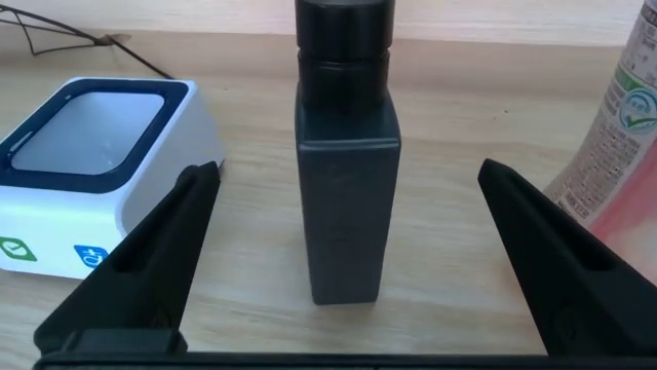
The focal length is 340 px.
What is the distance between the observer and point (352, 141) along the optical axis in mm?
104

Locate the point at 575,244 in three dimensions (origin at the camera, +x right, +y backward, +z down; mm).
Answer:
(61, -82, 15)

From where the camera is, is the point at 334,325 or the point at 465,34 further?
the point at 465,34

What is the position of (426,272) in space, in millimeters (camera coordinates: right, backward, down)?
(54, -186, 50)

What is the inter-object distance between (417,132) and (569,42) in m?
0.259

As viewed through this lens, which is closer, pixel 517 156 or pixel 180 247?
pixel 180 247

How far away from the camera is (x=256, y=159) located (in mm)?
260

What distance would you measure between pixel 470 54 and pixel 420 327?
335 millimetres

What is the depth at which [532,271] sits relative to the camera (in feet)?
0.297

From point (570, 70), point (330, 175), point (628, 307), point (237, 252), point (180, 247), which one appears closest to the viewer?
point (628, 307)

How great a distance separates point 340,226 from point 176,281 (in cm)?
6.2

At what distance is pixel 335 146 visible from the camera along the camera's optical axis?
0.340ft

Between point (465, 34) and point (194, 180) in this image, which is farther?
point (465, 34)

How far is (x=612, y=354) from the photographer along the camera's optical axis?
0.211 ft

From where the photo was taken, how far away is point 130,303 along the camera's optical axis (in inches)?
2.59

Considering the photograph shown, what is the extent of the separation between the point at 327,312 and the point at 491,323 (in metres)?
0.080

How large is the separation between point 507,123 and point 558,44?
0.600 feet

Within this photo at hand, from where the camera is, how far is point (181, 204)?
9.6 centimetres

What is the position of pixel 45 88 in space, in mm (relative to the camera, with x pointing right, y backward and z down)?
(-312, -368, -103)

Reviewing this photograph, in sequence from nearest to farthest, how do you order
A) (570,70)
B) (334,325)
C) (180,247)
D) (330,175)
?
1. (180,247)
2. (330,175)
3. (334,325)
4. (570,70)

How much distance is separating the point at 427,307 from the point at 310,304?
60 millimetres

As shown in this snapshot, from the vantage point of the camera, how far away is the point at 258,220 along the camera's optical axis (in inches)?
8.48

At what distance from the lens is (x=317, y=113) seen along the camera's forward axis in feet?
0.366
